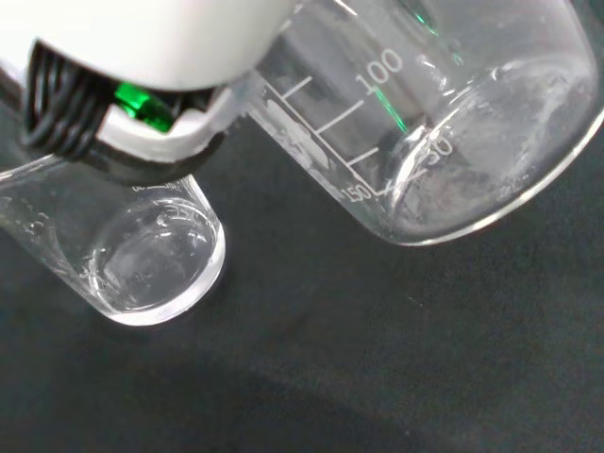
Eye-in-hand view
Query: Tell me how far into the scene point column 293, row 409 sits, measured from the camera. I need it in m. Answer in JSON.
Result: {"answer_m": 0.207}
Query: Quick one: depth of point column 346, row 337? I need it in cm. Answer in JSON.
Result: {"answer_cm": 21.9}
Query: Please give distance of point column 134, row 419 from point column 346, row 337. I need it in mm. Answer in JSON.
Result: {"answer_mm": 85}
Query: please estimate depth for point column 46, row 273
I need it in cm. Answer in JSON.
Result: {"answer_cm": 27.1}
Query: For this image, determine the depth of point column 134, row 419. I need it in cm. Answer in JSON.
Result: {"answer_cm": 21.8}
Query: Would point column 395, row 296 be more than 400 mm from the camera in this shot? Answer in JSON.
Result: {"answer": false}
